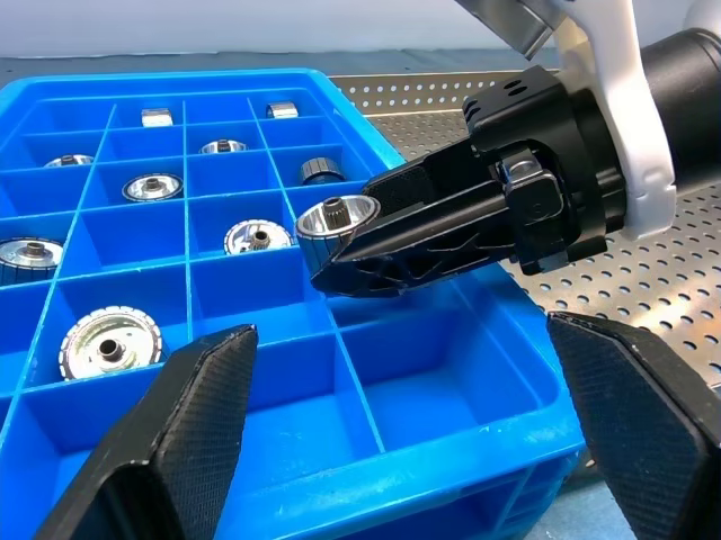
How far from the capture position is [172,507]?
62mm

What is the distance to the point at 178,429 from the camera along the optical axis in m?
0.065

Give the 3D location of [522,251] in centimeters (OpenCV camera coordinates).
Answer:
(5.0, -0.7, 13.7)

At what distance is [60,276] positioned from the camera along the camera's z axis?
7.19 inches

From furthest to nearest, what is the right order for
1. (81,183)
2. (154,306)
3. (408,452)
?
1. (81,183)
2. (154,306)
3. (408,452)

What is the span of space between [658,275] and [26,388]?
340mm

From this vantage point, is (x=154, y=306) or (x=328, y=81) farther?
(x=328, y=81)

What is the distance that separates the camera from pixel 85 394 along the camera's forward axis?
0.479 feet

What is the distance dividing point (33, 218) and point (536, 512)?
0.253 m

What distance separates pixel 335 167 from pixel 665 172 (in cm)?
17.9

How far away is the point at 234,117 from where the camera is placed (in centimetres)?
33.6

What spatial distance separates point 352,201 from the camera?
0.171 meters

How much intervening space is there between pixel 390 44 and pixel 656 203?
0.663 meters

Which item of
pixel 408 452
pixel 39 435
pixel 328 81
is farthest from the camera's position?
pixel 328 81

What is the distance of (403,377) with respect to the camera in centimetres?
18.9

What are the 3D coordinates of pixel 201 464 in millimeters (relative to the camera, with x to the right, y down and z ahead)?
(-26, 31, 71)

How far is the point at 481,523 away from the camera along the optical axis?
0.475 feet

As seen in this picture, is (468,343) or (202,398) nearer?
(202,398)

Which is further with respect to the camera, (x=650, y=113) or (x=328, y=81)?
(x=328, y=81)

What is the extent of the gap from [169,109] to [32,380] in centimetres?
24.4

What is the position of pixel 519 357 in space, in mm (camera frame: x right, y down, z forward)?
(51, 27, 143)

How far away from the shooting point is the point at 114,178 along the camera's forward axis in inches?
9.64

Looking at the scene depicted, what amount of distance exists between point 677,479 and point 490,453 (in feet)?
0.189
